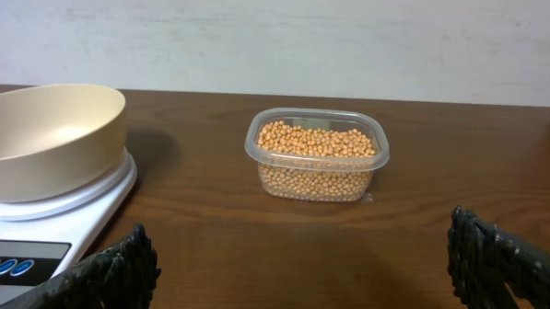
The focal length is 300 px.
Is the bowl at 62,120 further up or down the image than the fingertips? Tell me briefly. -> The bowl at 62,120 is further up in the image.
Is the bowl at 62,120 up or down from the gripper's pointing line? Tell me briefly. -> It's down in the gripper's frame.
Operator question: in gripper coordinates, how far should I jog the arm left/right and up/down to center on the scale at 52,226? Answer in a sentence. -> Move the gripper 8.9 inches to the left and 4.6 inches down.
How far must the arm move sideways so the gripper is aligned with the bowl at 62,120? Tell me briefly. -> It comes to 11.3 inches to the left.
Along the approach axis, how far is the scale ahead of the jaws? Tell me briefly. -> That'd be 5.7 inches.
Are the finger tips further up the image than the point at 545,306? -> Yes.
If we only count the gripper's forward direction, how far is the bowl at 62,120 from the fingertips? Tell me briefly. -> 10.7 inches more.
